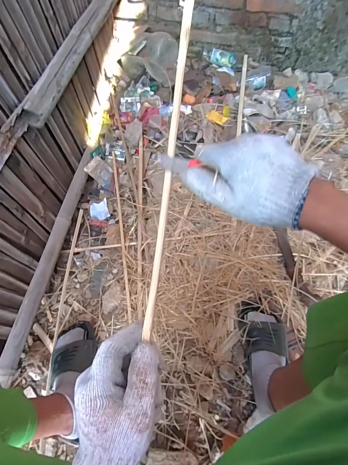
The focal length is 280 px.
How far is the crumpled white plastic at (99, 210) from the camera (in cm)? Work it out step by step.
Endpoints: (95, 202), (100, 221)
True size ≈ 6.6 cm
Size in pixels = √((100 - 95)² + (221 - 202)²) = 20 px
Depth = focal length · true size / size in pixels = 280 · 6.6 / 20 = 92.4 cm
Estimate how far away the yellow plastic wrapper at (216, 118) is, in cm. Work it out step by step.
Endpoints: (207, 113), (225, 123)
True size ≈ 7.9 cm
Size in pixels = √((225 - 207)² + (123 - 113)²) = 21 px
Depth = focal length · true size / size in pixels = 280 · 7.9 / 21 = 105.3 cm
